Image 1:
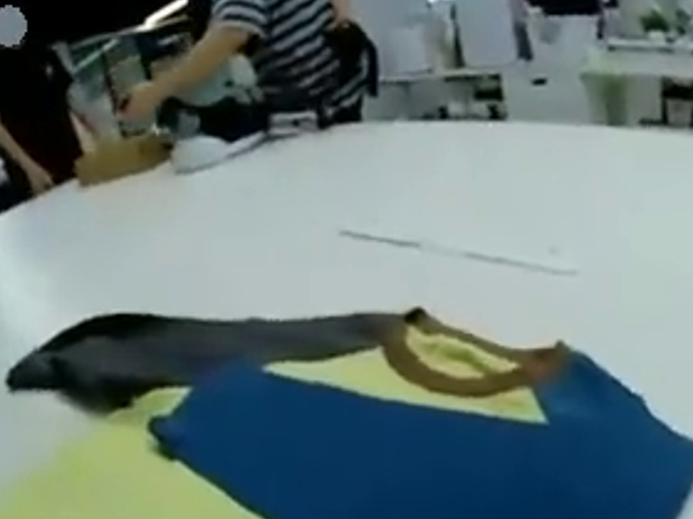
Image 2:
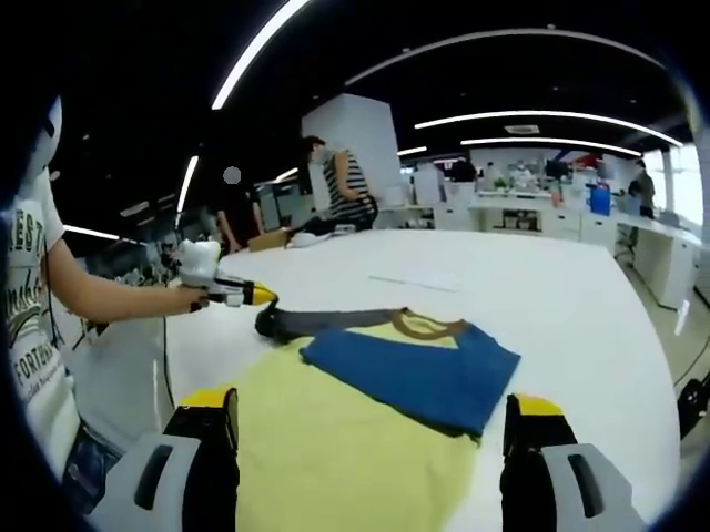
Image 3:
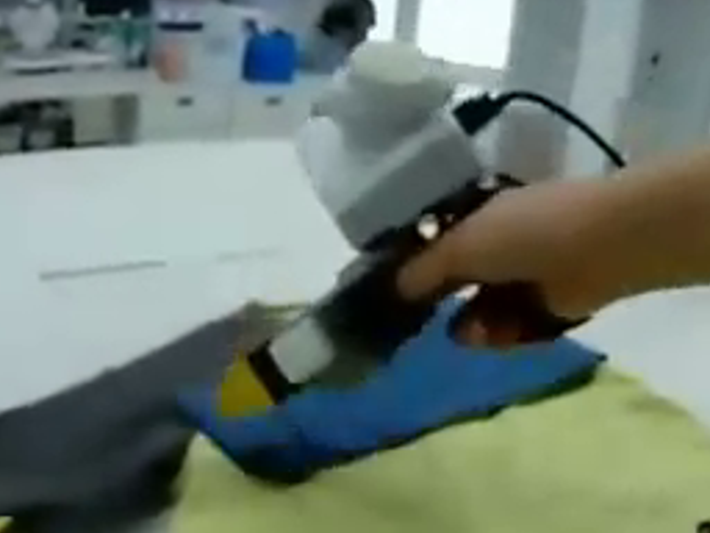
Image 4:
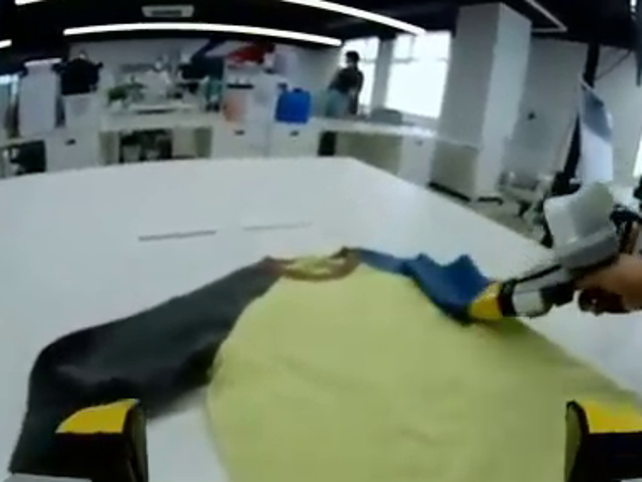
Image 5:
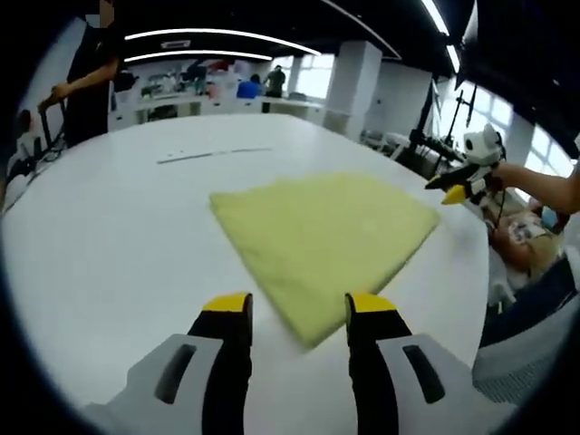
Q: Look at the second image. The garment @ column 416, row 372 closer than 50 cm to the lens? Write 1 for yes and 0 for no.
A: 1
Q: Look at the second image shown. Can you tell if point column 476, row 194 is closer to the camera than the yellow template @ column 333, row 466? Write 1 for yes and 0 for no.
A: 0
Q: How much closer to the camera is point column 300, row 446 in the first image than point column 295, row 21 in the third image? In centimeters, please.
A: 574.3
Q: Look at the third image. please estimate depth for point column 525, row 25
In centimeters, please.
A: 426.1
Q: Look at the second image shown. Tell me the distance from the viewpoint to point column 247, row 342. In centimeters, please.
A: 43.7
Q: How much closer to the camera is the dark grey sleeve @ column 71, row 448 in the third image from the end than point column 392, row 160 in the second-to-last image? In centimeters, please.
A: 285.5
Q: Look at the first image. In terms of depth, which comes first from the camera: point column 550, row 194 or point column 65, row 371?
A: point column 65, row 371
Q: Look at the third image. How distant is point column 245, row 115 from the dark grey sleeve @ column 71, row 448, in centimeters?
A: 237.1
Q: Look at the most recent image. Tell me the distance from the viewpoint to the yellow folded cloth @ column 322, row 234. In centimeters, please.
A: 22.7
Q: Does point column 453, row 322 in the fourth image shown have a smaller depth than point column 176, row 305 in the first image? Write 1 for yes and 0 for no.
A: 1
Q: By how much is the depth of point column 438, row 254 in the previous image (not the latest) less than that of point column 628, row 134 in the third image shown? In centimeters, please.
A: 373.3
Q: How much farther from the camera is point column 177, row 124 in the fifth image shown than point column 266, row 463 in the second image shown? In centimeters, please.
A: 40.4
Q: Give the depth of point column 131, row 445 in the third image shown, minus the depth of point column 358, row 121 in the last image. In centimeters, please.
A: -350.8
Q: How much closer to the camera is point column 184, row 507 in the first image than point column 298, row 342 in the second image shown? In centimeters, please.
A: 13.9
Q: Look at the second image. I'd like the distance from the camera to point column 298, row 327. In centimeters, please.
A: 44.8
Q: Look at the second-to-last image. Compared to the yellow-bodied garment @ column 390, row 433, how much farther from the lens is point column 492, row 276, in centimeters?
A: 26.9
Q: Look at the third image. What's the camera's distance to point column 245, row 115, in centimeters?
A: 251.0
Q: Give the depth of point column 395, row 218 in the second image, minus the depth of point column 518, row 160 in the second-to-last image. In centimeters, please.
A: -96.7
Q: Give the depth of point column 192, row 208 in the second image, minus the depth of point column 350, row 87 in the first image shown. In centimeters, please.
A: 239.9
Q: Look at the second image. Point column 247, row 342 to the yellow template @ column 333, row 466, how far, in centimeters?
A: 33.8
